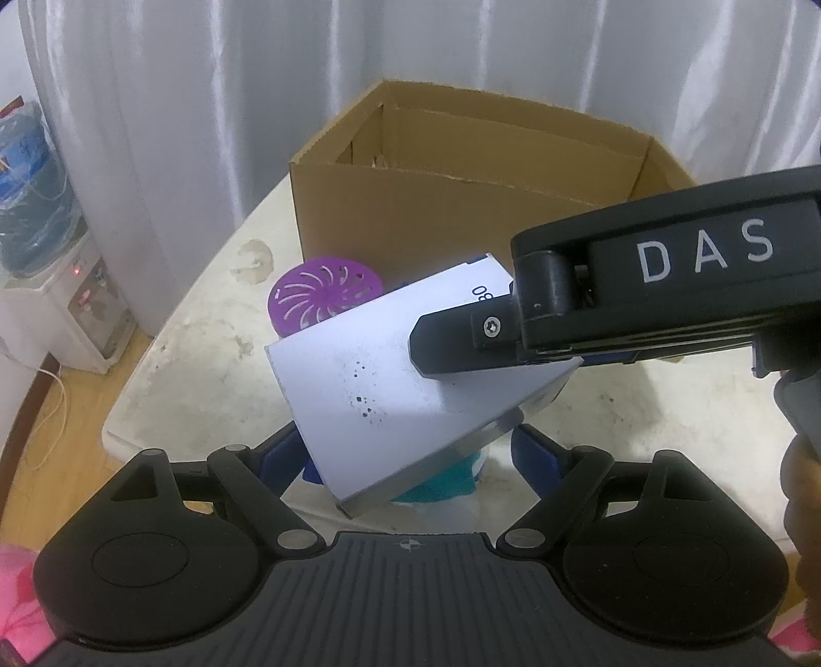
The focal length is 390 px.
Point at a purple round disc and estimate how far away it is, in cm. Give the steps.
Pixel: (317, 290)
Edge pixels: (268, 311), (368, 267)
Size in the image = sqrt((368 - 268)^2 + (311 - 267)^2) = 109 px
Actual size: about 6.6 cm
Distance from the camera = focal length * actual size / size in the image = 390 * 6.6 / 109 = 23.6 cm
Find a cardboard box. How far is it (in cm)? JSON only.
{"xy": [423, 179], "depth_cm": 18.9}
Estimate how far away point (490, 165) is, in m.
0.382
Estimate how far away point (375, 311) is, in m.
0.140
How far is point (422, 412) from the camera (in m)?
0.121
